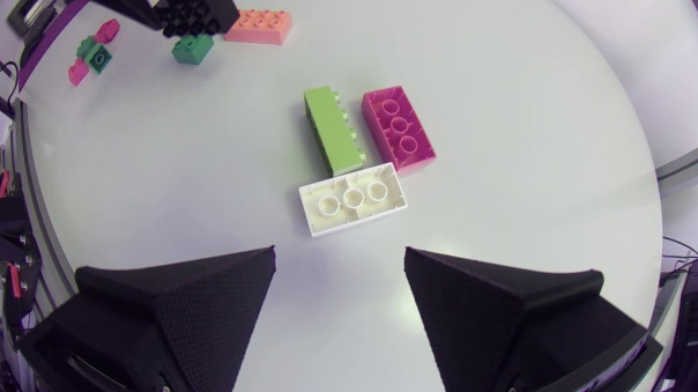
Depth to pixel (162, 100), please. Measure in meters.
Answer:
0.192 m
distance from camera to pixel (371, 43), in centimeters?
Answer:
22.2 cm
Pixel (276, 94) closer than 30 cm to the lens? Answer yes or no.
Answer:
yes
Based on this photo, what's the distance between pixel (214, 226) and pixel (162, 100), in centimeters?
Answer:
13.9 cm
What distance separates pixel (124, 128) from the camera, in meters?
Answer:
0.182 m
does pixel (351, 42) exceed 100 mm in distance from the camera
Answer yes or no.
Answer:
yes
